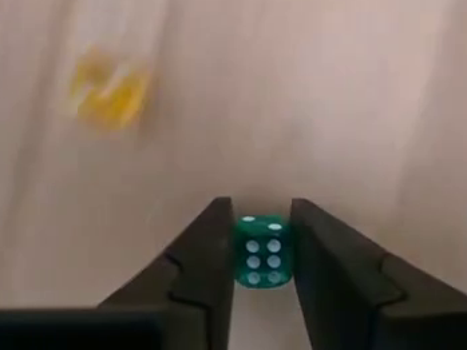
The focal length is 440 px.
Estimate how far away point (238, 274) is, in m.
0.10
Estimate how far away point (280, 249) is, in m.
0.10
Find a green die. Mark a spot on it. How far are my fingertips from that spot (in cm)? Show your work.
Where the fingertips would meet: pixel (265, 219), depth ≈ 10.9 cm
Green die: pixel (264, 234), depth ≈ 9.7 cm
Forward = object depth - fingertip depth = 9.7 - 10.9 = -1.2 cm
Right of the fingertips ≈ -0.2 cm
Down from the fingertips ≈ 0.1 cm
Distance = √(forward² + right² + down²) = √((-1.2)² + (-0.2)² + 0.1²) = 1.2 cm
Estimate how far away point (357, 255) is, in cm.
7.4
